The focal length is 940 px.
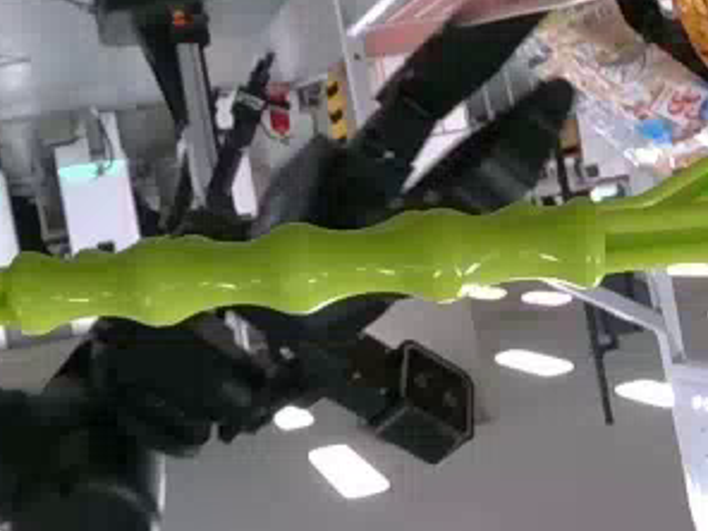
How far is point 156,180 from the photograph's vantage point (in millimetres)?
6089

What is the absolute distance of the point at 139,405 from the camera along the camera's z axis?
0.459m

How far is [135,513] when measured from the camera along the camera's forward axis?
456mm

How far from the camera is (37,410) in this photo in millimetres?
469
